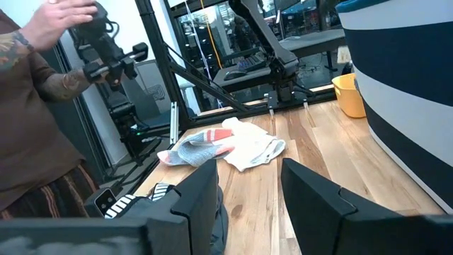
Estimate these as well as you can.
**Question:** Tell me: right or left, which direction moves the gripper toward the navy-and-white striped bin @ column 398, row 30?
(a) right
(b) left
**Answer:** a

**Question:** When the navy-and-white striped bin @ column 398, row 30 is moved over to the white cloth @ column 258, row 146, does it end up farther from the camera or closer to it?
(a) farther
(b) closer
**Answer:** a

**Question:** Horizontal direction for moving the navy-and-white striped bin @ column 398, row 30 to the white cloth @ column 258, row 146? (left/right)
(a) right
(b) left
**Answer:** b

